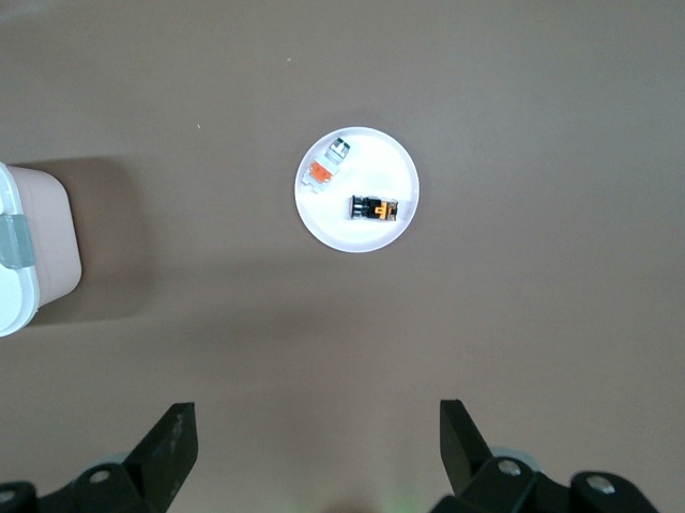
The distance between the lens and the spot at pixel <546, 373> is 67 cm.
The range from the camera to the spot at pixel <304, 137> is 62 cm.
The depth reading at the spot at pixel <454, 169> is 62 cm.
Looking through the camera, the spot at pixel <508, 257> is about 64 cm away.
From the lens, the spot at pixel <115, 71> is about 61 cm away.
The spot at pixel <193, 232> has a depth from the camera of 65 cm.
